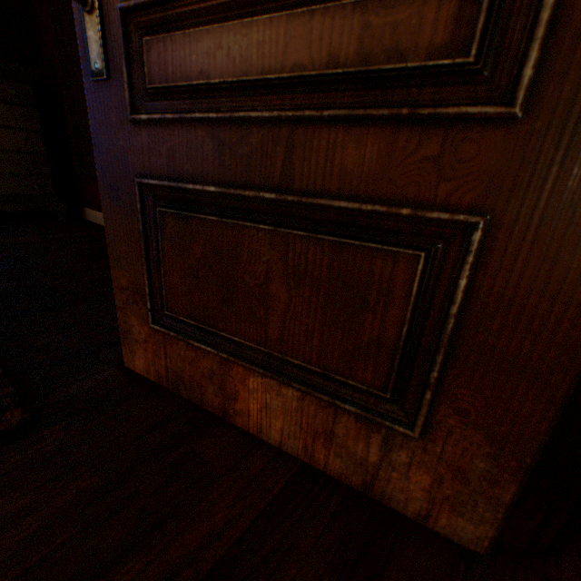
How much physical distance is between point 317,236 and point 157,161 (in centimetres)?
50

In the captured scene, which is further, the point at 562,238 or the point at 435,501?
the point at 435,501

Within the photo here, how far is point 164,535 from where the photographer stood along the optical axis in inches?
25.2

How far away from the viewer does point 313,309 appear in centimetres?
67

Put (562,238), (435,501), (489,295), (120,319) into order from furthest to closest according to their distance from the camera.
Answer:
(120,319), (435,501), (489,295), (562,238)

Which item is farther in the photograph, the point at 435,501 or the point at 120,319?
the point at 120,319

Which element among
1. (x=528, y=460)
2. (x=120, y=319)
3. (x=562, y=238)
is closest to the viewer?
(x=562, y=238)

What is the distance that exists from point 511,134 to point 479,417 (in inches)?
19.7

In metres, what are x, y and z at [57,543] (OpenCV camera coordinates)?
(-0.49, 0.53, 0.61)

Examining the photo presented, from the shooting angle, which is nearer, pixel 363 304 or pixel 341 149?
pixel 341 149

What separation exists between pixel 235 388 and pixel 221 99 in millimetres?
768

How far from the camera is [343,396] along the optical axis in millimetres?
711

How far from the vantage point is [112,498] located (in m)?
0.70

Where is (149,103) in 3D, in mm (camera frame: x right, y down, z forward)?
(-363, -480, 747)

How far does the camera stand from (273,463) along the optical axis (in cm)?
82

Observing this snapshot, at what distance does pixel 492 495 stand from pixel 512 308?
41cm

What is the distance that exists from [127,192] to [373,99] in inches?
28.9

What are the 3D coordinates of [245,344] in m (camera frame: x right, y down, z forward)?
(-0.13, 0.15, 0.83)

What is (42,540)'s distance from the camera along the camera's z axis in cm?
61

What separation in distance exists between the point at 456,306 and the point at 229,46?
2.22ft

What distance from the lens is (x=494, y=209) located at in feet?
1.53

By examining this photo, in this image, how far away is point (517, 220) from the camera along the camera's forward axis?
0.46 m

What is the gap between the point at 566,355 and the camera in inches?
18.8
